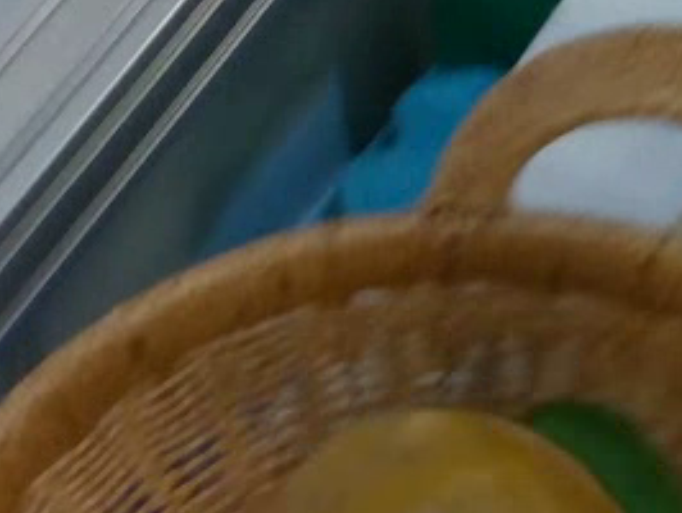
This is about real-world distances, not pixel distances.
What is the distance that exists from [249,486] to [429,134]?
0.356 meters

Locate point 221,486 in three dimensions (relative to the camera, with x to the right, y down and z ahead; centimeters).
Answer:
(-3.1, 6.0, 40.2)

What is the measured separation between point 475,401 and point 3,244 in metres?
0.193

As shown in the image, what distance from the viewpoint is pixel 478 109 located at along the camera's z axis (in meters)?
0.367

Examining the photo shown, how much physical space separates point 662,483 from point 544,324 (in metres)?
0.061

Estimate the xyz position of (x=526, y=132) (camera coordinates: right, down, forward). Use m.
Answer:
(0.041, -0.028, 0.361)

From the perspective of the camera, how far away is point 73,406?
1.214 feet

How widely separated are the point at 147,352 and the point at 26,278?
0.173 meters

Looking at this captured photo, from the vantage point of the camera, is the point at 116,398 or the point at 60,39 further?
the point at 60,39

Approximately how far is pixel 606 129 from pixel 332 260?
0.145 m

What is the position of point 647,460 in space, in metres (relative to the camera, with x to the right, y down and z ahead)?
(0.067, 0.045, 0.351)

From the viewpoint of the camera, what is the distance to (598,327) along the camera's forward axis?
0.389m

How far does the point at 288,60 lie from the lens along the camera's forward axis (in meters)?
0.673

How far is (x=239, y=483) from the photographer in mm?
404

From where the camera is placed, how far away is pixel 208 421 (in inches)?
15.53

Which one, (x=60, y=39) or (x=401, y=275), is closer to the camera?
(x=401, y=275)

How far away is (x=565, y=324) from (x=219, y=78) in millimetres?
265

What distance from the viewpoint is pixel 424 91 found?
751 millimetres

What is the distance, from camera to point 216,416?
15.57 inches

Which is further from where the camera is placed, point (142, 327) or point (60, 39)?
point (60, 39)

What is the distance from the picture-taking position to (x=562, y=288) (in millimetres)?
387
